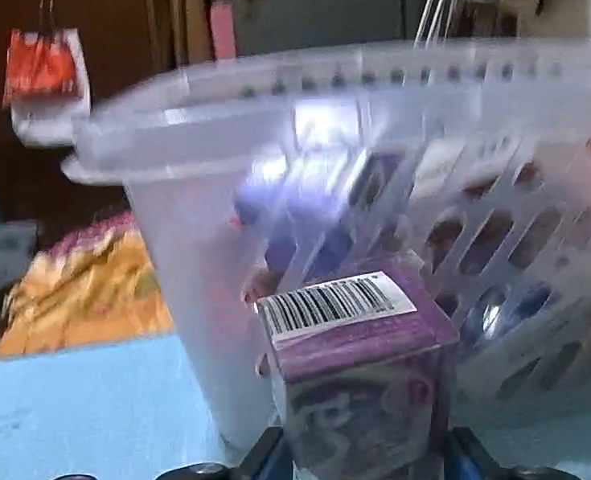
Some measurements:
Which is closest to the camera between the point at (x=2, y=138) and the point at (x=67, y=434)? Format: JSON
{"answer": "point at (x=67, y=434)"}

Estimate, in the real 3D scene, the distance from the point at (x=406, y=30) to the point at (x=222, y=2). (in centimetres) Format: JSON
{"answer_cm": 84.4}

For the log: distance between the point at (x=67, y=434) and the point at (x=252, y=334), in centimetres? Format: JSON
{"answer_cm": 11.8}

Guess how far the point at (x=222, y=2) is from the lens. (in centimetres) Format: JSON
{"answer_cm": 254.3}

Estimate depth: the point at (x=289, y=378). (in centimetres) Format: JSON
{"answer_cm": 12.9}

